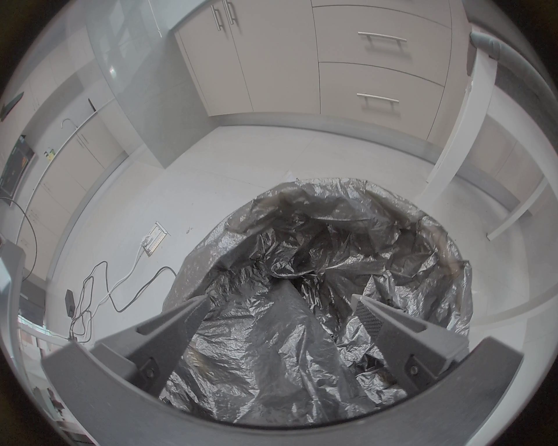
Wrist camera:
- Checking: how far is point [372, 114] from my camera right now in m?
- about 0.446m
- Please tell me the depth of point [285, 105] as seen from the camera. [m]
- about 0.600m
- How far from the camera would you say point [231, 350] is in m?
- about 0.085m
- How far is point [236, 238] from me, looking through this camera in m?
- about 0.121m
